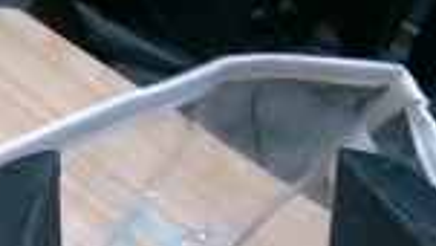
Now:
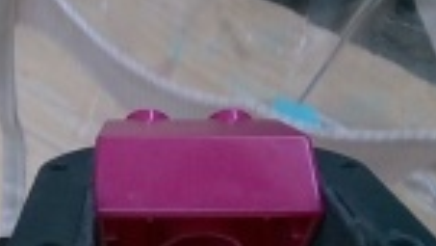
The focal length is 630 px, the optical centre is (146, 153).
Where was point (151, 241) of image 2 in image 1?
moved
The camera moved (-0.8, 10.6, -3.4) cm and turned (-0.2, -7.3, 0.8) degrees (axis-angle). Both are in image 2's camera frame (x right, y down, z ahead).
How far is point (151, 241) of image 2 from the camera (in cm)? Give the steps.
In image 1: it moved, so can't triangulate
Depth by eye ≈ 9.6 cm
